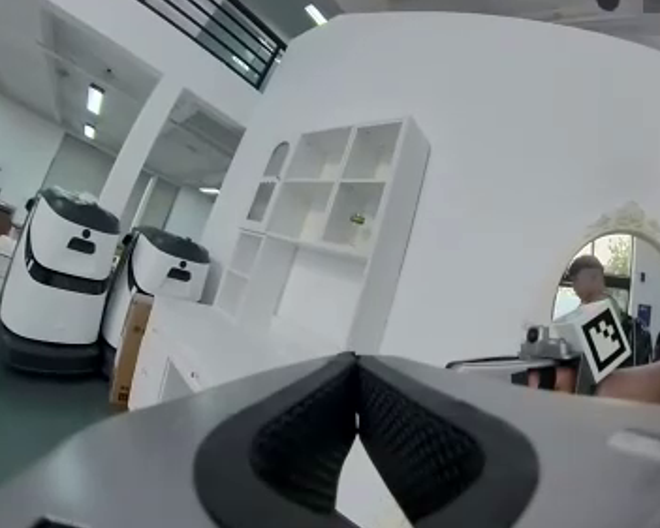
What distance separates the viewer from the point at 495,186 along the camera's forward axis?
3.418 feet

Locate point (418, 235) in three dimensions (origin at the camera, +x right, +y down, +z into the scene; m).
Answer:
(0.396, -0.121, 1.233)

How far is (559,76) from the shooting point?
89.1cm

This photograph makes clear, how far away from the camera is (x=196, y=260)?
1.939m

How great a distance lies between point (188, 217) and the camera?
733.7cm

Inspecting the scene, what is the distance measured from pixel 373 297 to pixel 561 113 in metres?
1.129

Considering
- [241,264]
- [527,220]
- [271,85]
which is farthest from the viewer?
[271,85]

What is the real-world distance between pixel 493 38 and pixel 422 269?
4.558 ft

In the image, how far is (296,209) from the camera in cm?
160.4

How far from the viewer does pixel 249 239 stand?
167.9cm

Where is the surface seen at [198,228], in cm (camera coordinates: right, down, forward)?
(-362.1, -90.4, 742.7)

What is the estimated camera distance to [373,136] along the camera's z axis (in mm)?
1288

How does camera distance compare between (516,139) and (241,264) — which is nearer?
(516,139)

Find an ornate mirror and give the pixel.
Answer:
[623,273]

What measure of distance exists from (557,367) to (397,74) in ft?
6.180

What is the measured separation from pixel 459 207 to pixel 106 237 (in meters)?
1.987

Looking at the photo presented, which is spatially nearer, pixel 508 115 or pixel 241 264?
pixel 508 115

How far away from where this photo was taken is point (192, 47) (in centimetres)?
211.4
